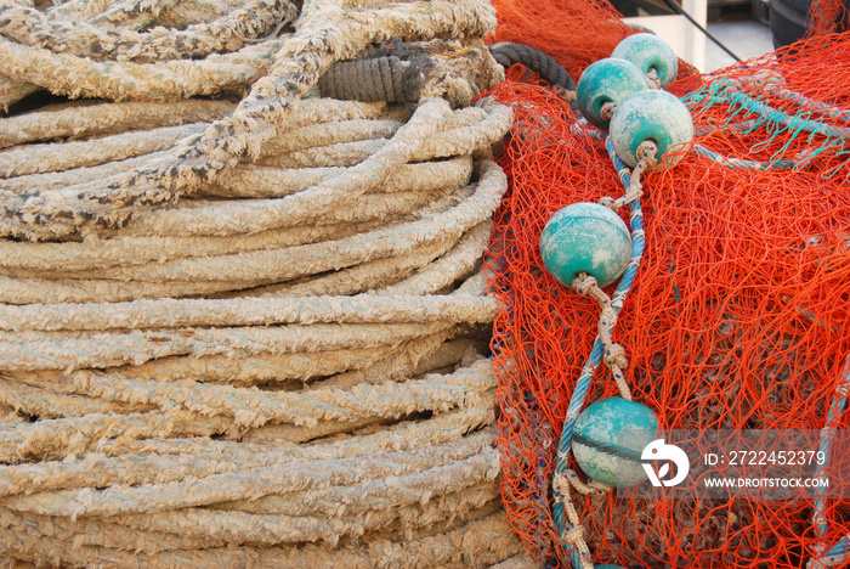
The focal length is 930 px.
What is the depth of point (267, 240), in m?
1.10
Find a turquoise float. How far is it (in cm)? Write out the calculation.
Location: (585, 243)
Opposite edges: (540, 243), (630, 244)
Apparent size = √((630 - 540)² + (244 - 243)²) = 90 px
True size ≈ 10.5 cm
Depth = focal length · true size / apparent size = 930 · 10.5 / 90 = 108.5 cm
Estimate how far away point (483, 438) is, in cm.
109.8
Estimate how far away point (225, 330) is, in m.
1.04
